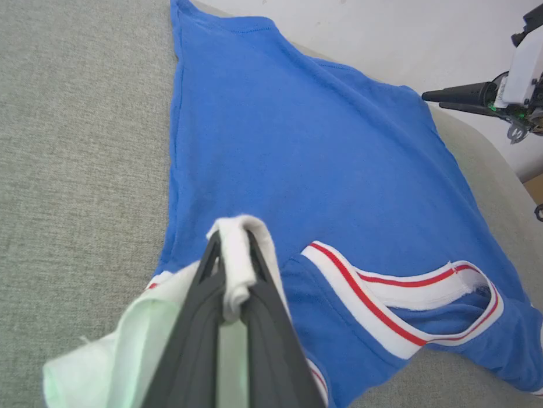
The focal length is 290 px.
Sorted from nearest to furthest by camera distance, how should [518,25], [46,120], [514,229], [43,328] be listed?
1. [43,328]
2. [46,120]
3. [514,229]
4. [518,25]

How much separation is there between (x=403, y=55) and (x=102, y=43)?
23.14 inches

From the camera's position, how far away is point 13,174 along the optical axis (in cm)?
13.0

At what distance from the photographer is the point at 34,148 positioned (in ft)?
0.46

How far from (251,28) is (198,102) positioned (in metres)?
0.15

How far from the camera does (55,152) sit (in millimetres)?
145

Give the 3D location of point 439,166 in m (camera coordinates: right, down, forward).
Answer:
(0.183, -0.041, 0.334)

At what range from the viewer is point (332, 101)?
0.986 ft

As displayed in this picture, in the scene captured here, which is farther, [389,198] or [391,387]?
[389,198]

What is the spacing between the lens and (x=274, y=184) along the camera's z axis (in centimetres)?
20.7

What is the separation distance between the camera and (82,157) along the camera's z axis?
0.494 ft

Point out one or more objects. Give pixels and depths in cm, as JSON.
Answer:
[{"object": "garment", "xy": [308, 146], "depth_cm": 24.6}, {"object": "sleeve fabric", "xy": [235, 251], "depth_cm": 8.4}]

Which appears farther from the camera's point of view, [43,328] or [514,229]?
[514,229]

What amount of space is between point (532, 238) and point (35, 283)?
1.755ft

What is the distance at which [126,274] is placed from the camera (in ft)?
0.46

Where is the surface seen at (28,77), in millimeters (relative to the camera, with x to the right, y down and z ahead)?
(-148, -77, 157)

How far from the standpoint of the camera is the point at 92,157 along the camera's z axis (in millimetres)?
153

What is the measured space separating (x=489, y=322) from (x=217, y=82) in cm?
27.7
